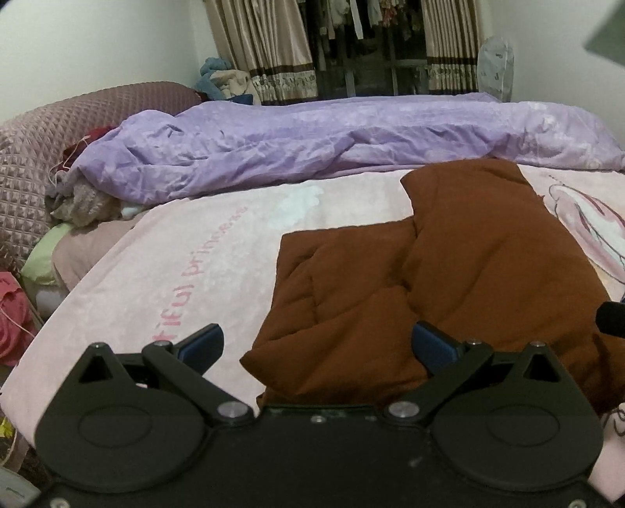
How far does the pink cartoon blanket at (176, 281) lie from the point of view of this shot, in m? 0.368 m
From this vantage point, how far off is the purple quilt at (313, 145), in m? 0.637 m
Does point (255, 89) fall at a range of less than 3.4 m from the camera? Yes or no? yes
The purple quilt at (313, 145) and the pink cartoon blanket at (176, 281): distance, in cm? 43.5 cm
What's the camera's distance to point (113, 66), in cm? 124.3 cm
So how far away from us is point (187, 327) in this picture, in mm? 291 mm
